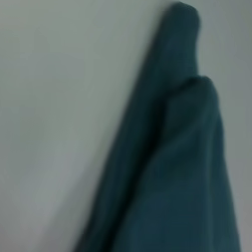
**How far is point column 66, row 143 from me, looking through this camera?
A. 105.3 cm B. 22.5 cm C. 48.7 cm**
B.

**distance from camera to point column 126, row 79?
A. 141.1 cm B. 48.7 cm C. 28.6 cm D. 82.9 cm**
C.

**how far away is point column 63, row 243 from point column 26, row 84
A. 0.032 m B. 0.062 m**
B.

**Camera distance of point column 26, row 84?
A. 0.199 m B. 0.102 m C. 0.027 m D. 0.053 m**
A.

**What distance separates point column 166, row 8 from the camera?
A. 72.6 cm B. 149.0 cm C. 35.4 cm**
C.

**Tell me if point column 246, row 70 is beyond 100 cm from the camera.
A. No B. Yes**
A.

